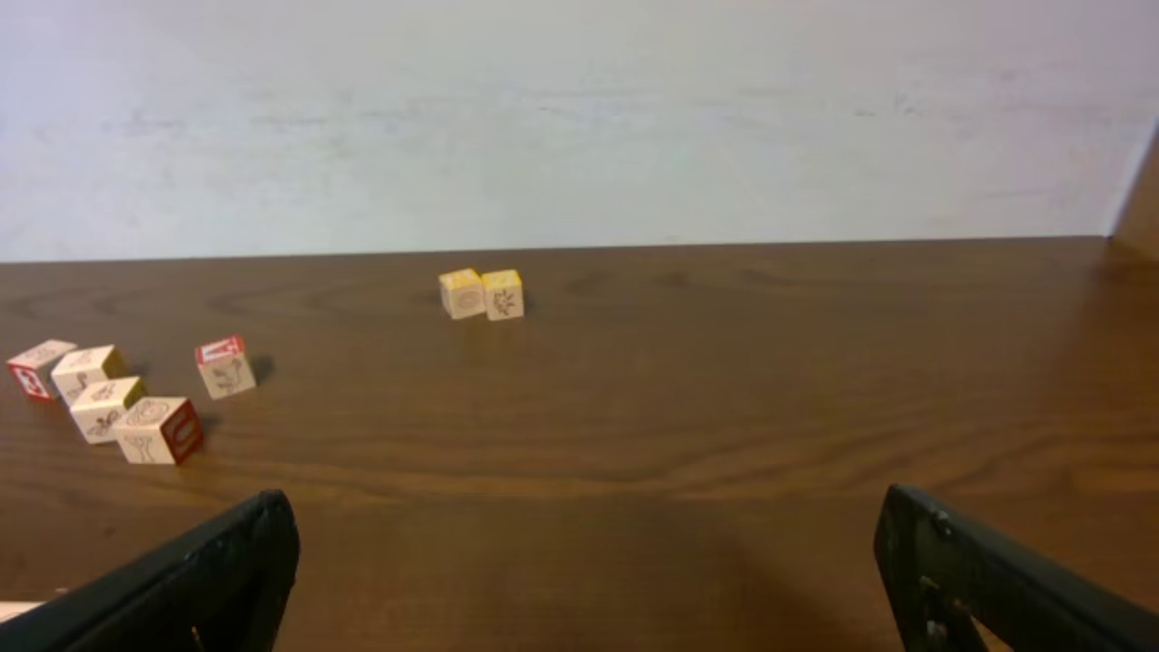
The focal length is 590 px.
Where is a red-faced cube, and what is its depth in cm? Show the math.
Pixel: (158, 428)
Edges: (158, 397), (158, 462)
Span in pixels = 462 - 397 = 65 px
Physical span ≈ 3.9 cm
Depth = focal length · physical span / span in pixels = 590 · 3.9 / 65 = 35.4 cm
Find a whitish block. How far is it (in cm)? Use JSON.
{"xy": [105, 399], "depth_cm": 35.9}
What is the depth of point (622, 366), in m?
0.429
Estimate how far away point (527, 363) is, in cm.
43.6
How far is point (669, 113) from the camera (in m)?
0.543
